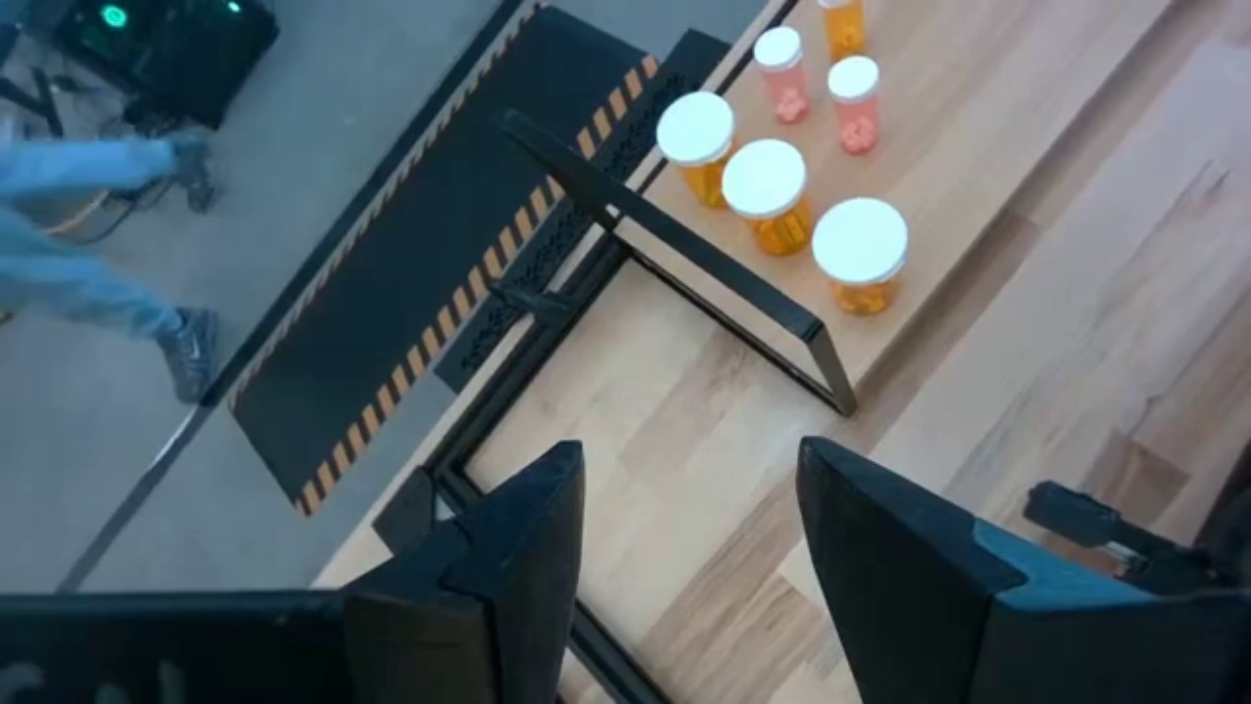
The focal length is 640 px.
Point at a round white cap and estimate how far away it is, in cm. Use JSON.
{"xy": [862, 227], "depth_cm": 31.4}
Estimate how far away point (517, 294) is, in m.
0.487
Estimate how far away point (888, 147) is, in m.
0.391
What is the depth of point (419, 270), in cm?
168.0
